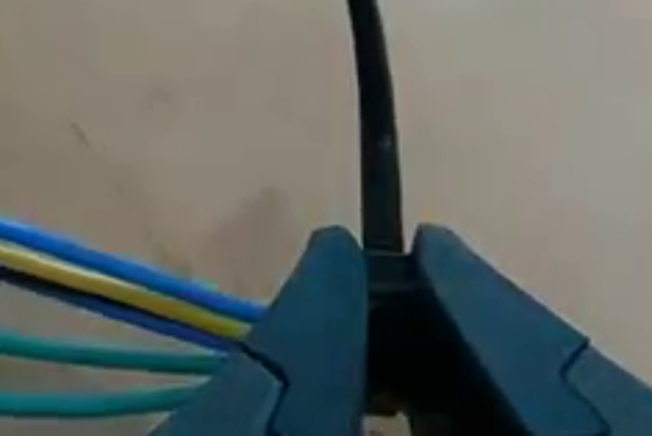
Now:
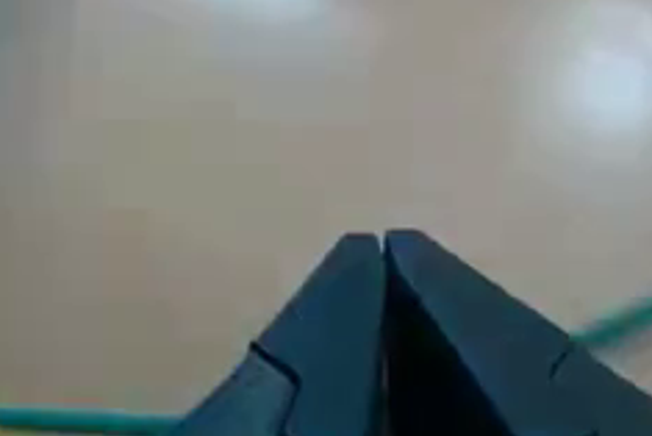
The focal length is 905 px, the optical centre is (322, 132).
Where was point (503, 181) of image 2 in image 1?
out of view
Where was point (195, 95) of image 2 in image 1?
out of view
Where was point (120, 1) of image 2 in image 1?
out of view
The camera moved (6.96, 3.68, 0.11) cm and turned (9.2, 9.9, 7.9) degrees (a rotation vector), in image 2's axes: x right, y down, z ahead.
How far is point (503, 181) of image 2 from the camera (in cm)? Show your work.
Match in image 1: out of view, so can't triangulate
Depth by eye ~ 12.9 cm
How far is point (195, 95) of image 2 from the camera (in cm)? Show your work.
Match in image 1: out of view, so can't triangulate
Depth by eye ~ 13.8 cm
